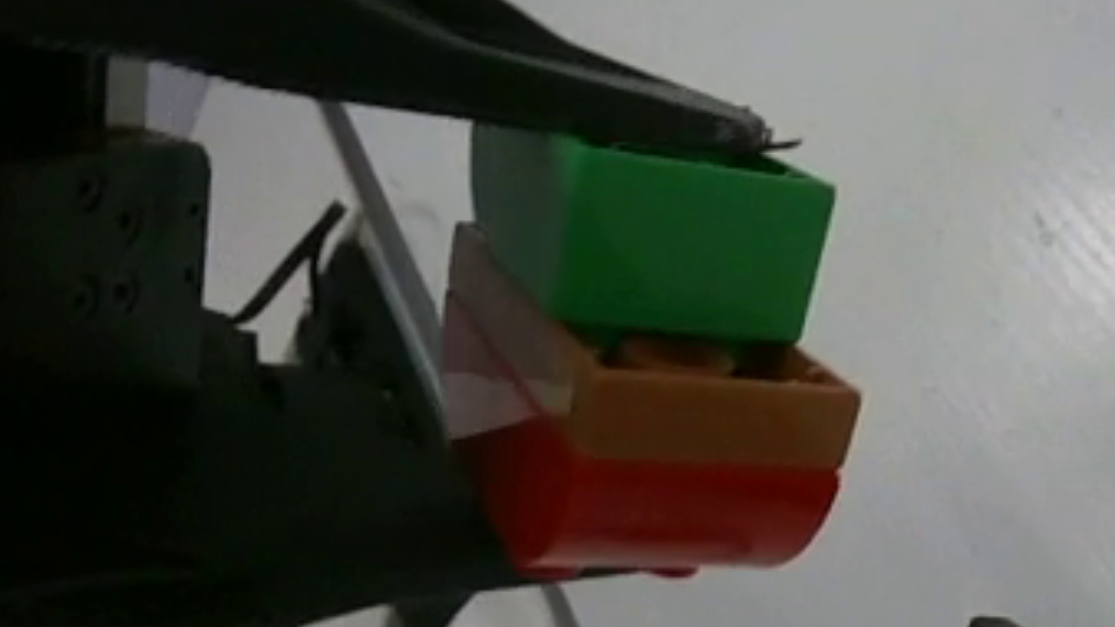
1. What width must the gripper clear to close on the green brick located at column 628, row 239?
1.9 centimetres
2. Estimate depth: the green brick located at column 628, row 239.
14.3 centimetres
